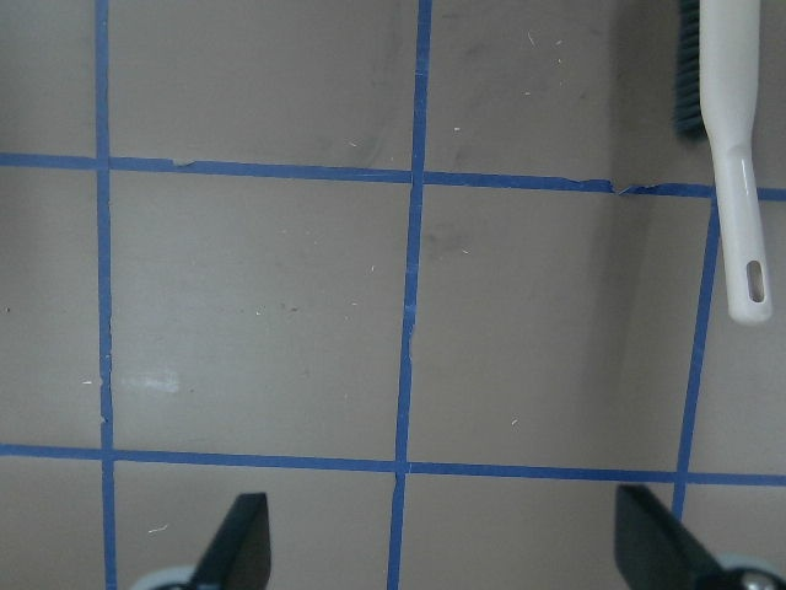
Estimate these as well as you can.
Which way, and how far, should the hand shift sideways to be centered on the brush handle at (727, 21), in millimetres?
right 207
In the end effector frame, what up/down move lines me up with the brush handle at (727, 21), in millimetres?
up 218
